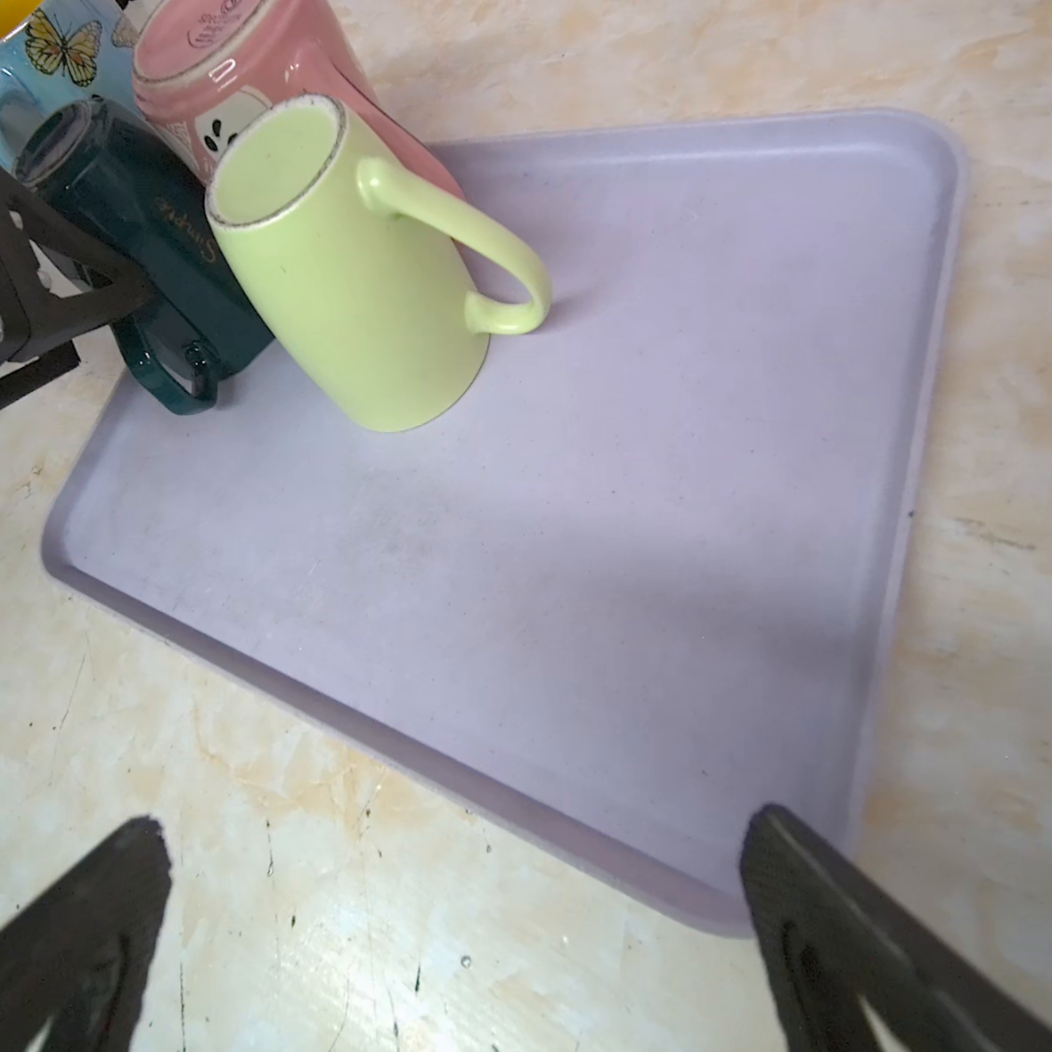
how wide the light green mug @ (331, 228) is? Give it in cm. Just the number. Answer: 7.7
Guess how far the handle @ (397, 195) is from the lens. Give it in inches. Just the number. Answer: 7.6
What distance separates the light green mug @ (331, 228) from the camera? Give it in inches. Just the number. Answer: 7.6
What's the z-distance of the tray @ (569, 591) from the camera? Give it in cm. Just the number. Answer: 21.8
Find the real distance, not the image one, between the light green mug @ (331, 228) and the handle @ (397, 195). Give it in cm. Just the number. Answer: 2.3
